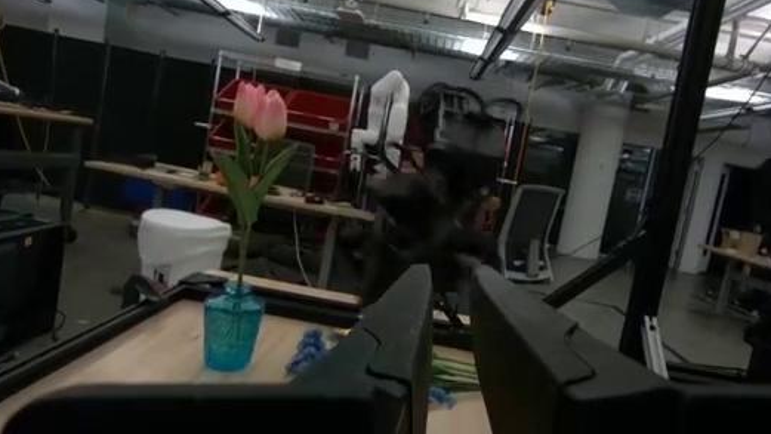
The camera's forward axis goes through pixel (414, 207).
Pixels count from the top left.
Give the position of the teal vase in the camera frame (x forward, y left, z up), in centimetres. (56.7, 21.2, -12.6)
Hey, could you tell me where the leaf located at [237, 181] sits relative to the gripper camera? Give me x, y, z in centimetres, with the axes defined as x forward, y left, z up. (51.8, 19.0, 2.7)
